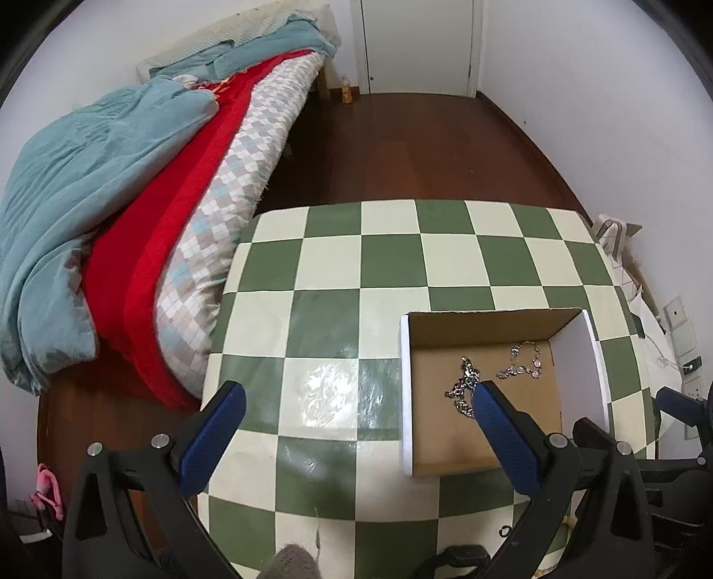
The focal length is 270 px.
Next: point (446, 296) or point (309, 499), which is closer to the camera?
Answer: point (309, 499)
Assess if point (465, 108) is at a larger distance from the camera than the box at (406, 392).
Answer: yes
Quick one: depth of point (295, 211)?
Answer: 379 millimetres or so.
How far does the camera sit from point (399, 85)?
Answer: Roughly 1618 millimetres.
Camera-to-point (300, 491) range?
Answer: I'd estimate 206 millimetres.
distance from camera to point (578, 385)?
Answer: About 191 millimetres from the camera.
